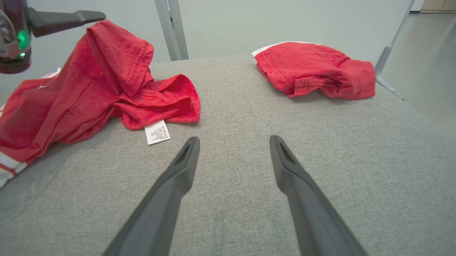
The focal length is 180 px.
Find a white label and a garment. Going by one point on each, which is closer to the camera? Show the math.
White label: at (157, 134), depth ~ 21.2 cm
Garment: at (61, 107), depth ~ 17.8 cm
Depths: 17.8 < 21.2
Closer: garment
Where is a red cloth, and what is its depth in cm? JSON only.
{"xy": [303, 68], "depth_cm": 24.9}
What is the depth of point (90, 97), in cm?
19.9
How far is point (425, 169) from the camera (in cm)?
17.3
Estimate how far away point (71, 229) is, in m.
0.144
